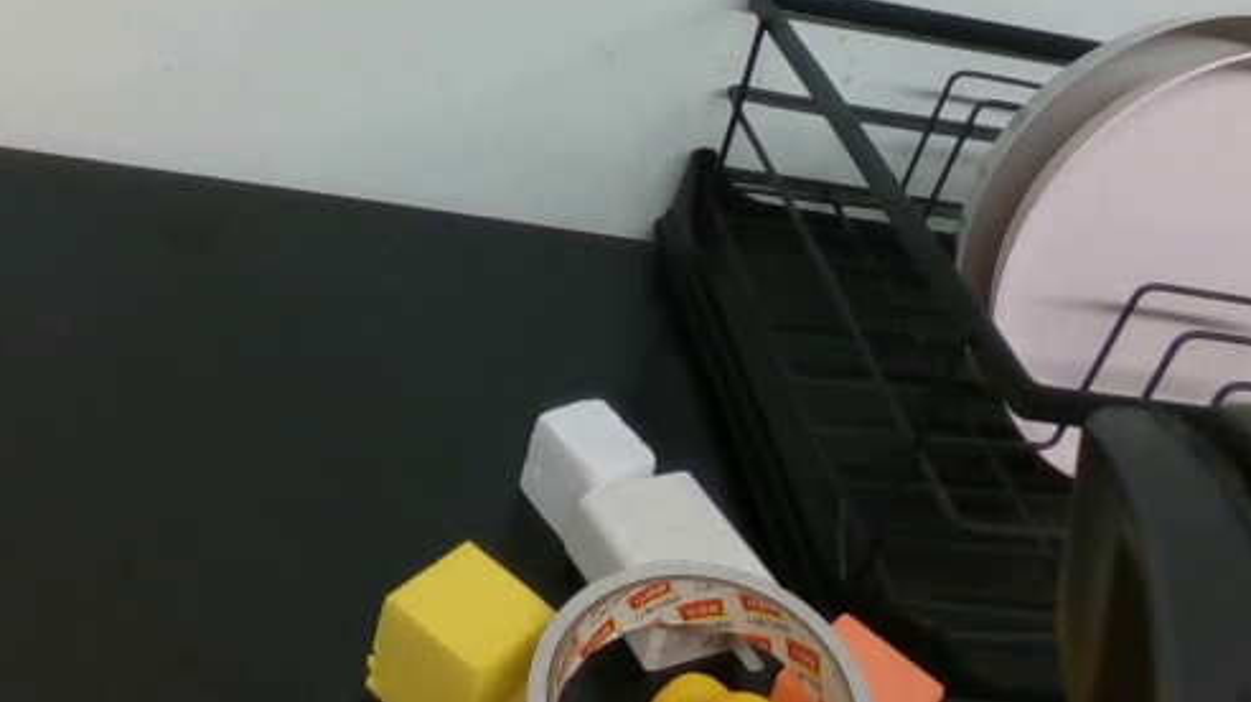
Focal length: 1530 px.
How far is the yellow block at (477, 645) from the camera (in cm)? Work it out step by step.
True span ~ 4.3 cm
Edges: (383, 614), (530, 663)
Span in the image = sqrt((530 - 383)**2 + (663 - 614)**2) = 155 px
Distance from the camera = focal length * true span / span in the image = 1530 * 4.3 / 155 = 42.4 cm
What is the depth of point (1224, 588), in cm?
8.4
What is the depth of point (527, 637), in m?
0.433
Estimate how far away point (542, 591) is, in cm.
50.2
